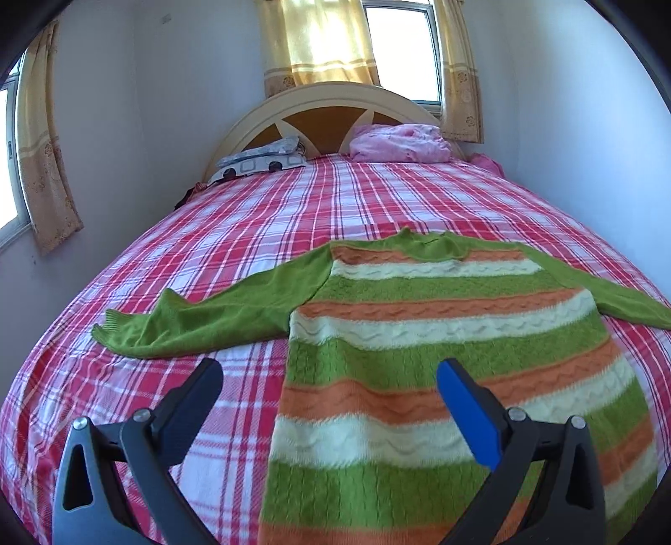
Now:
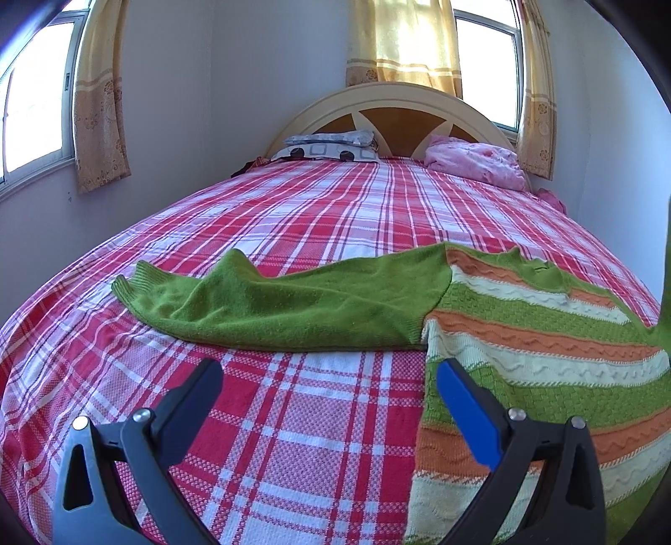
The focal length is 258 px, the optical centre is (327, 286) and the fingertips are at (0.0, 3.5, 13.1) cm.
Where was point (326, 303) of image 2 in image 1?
[228, 314]
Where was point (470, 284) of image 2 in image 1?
[348, 273]
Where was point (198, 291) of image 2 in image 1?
[148, 323]
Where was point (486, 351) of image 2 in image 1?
[342, 327]
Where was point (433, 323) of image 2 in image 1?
[294, 314]
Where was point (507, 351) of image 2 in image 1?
[367, 324]
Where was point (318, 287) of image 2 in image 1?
[225, 303]
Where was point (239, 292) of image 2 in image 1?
[174, 318]
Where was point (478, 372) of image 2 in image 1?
[327, 344]
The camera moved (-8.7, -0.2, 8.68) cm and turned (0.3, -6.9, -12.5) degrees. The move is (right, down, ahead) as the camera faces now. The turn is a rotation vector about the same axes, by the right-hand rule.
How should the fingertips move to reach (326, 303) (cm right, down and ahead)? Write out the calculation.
Same point in image 1: (228, 314)
Lens distortion: too large to triangulate
Depth by eye ≈ 21.8 cm
Right of the camera = (x − centre x) × depth / focal length = (326 − 327) × 21.8 / 258 = -0.1 cm
Down from the camera = (y − centre y) × depth / focal length = (303 − 286) × 21.8 / 258 = 1.4 cm
From the fingertips = (right, down, depth) − fingertips = (-0.1, 1.4, 21.8) − (0.0, 3.5, 13.1) = (-0.1, -2.1, 8.7) cm
Between the fingers? no
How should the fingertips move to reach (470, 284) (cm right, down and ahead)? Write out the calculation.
Same point in image 1: (348, 273)
Lens distortion: too large to triangulate
Depth by eye ≈ 25.7 cm
Right of the camera ≈ 16.0 cm
Down from the camera ≈ -0.2 cm
From the fingertips = (right, down, depth) − fingertips = (16.0, -0.2, 25.7) − (0.0, 3.5, 13.1) = (16.0, -3.7, 12.6) cm
Between the fingers? no
